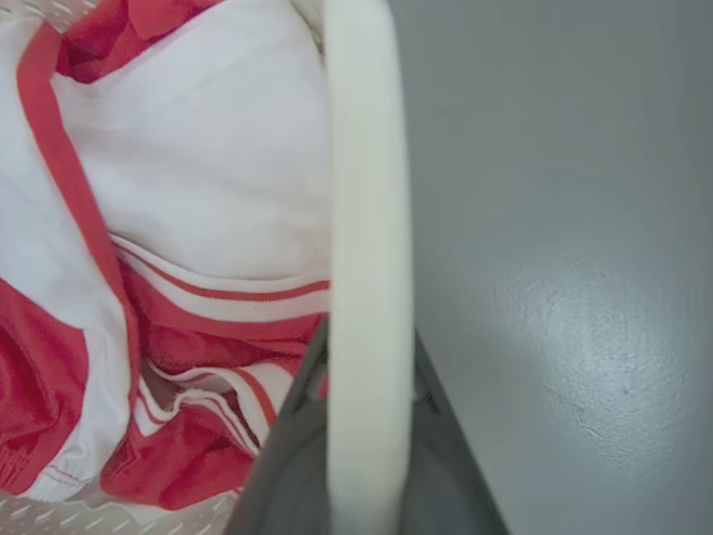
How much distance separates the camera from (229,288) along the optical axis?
7.00 inches

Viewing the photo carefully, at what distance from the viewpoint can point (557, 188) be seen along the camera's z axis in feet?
0.693

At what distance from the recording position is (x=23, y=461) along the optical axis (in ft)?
0.637

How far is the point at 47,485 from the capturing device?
0.659ft

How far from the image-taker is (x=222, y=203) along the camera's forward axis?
0.171m

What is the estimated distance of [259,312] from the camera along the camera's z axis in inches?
7.04

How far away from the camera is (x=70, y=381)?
0.205 metres

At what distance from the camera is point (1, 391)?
199 mm

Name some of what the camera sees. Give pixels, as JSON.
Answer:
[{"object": "handle", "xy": [362, 220]}]
